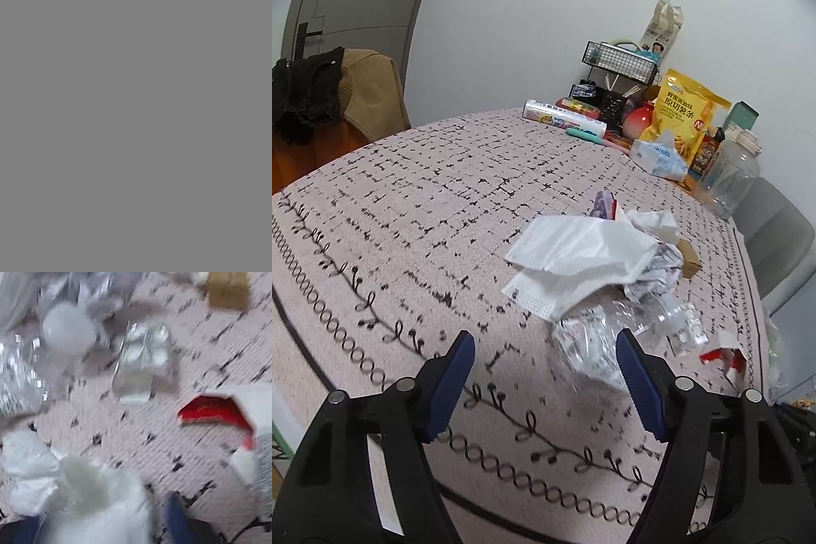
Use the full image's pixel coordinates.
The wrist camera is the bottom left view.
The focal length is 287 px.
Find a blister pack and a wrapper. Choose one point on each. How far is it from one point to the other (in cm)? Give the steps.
Blister pack: pixel (145, 361), depth ≈ 14.4 cm
Wrapper: pixel (238, 422), depth ≈ 13.9 cm
Difference in the image plane ≈ 5.8 cm
Depth difference = 14.4 − 13.9 = 0.5 cm
Total distance = √(difference in the image plane² + depth difference²) = √(5.8² + 0.5²) = 5.8 cm
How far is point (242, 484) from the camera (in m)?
0.125
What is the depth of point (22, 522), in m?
0.097
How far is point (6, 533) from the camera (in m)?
0.090
